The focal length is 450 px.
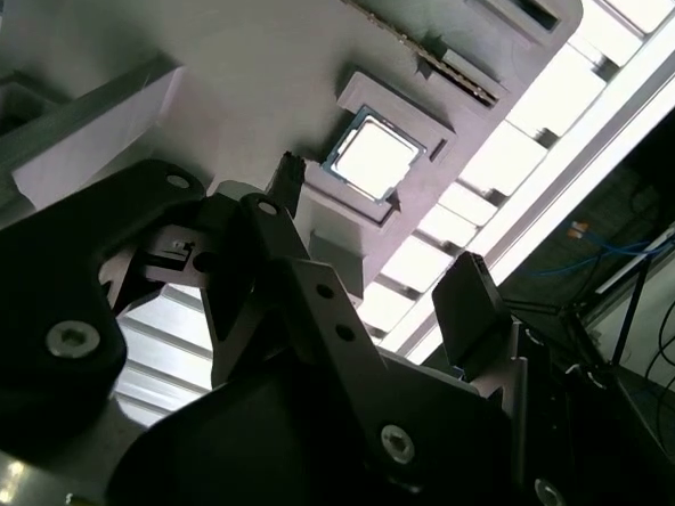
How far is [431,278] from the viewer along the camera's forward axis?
11.17 inches

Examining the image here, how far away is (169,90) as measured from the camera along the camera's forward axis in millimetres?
213

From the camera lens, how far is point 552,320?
4.399 ft

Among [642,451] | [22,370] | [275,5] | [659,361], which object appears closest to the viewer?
[22,370]

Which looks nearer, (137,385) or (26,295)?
(26,295)

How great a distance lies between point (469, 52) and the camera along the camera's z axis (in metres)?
0.20

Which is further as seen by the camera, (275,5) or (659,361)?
(659,361)

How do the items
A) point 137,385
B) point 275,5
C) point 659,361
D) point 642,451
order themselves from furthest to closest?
point 659,361 > point 137,385 > point 275,5 > point 642,451

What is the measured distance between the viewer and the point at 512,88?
8.30 inches

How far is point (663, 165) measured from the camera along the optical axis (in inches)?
41.56

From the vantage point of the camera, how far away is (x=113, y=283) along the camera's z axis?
3.45 inches

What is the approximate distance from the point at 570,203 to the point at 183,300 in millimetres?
245

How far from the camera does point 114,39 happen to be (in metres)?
0.20

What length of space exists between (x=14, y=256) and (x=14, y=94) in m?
0.18

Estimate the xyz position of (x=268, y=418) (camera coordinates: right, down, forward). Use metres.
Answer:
(-0.010, 0.025, 0.069)

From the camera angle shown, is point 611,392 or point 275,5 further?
point 275,5

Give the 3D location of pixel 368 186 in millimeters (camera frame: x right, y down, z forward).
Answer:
(16, -33, 226)

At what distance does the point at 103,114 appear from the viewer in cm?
14.8

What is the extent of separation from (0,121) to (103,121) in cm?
9.7

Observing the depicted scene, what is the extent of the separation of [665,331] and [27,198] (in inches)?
61.21

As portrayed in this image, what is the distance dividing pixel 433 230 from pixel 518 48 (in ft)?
0.34

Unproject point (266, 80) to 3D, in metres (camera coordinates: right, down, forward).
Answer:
(-0.033, -0.081, 0.212)
